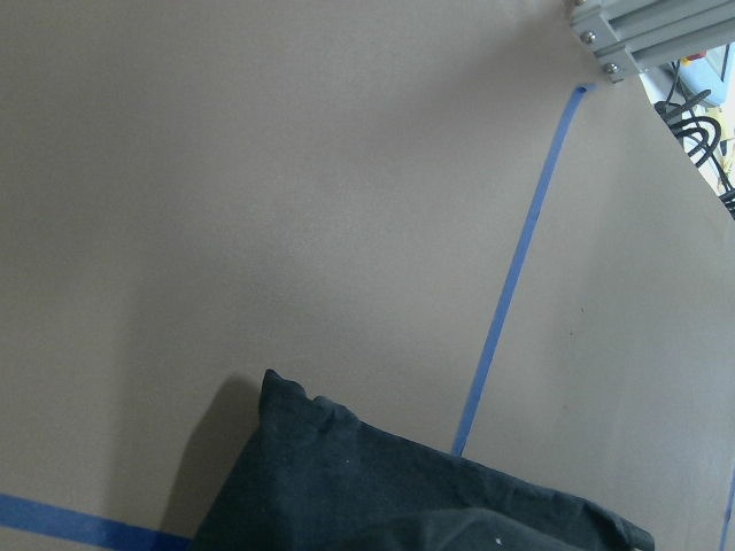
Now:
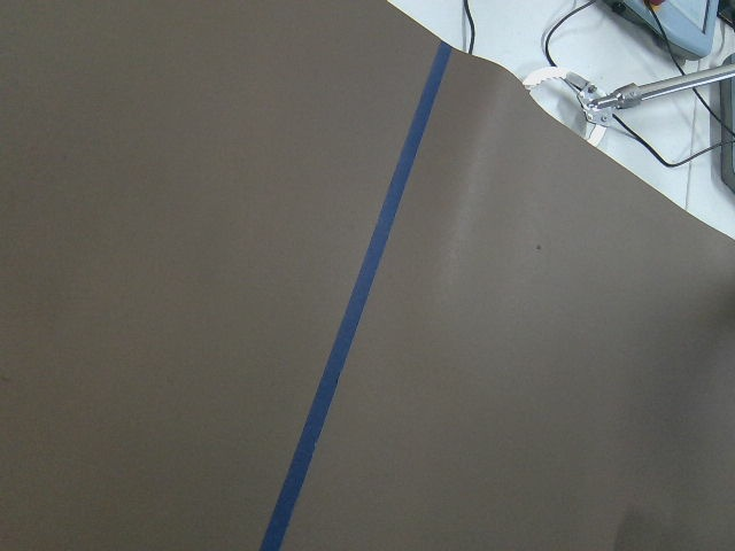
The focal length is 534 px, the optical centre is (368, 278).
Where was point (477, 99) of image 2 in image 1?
out of view
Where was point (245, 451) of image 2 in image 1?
out of view
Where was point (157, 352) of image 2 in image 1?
out of view
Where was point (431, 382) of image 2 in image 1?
out of view
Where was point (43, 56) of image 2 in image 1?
out of view
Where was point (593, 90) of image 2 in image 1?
out of view
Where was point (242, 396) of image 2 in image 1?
out of view
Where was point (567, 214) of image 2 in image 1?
out of view
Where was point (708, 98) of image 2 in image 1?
out of view
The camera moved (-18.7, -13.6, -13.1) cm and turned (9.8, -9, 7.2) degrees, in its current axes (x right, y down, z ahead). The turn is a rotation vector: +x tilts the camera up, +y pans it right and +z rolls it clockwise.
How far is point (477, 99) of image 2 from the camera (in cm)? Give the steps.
In image 1: out of view, so can't triangulate
Estimated depth ≈ 39.7 cm
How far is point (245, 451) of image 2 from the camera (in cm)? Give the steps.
In image 1: out of view, so can't triangulate
Estimated depth ≈ 27.3 cm
